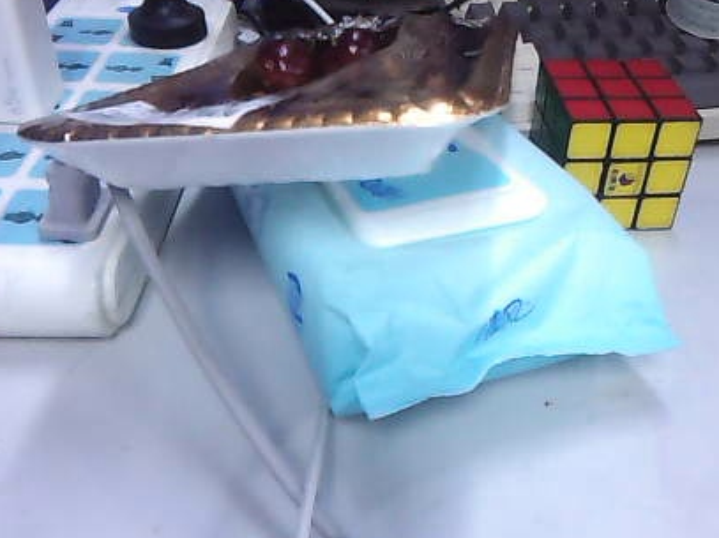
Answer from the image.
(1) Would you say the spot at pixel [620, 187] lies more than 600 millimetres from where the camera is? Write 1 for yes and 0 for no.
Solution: 0
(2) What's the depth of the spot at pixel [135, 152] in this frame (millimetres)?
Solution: Estimated at 228 millimetres.
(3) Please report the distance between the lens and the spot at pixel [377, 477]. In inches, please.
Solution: 9.9 inches or so.
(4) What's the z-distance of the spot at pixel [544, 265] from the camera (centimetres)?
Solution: Depth: 26.2 centimetres.
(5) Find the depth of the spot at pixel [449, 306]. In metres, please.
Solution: Somewhere near 0.251 metres.
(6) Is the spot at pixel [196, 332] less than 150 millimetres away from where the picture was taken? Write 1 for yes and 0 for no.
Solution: 0
